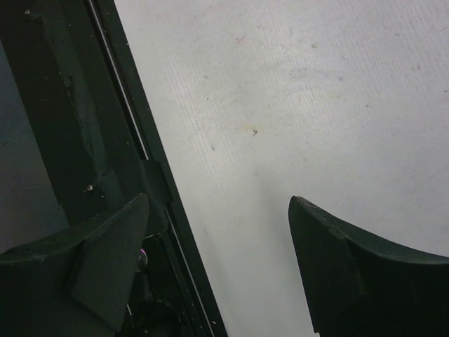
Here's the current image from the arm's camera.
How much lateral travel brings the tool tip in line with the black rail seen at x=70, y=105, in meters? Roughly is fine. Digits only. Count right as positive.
-0.19

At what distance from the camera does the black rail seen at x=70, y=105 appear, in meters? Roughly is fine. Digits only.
0.35

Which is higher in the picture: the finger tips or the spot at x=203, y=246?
the finger tips

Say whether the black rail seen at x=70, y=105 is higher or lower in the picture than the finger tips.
higher

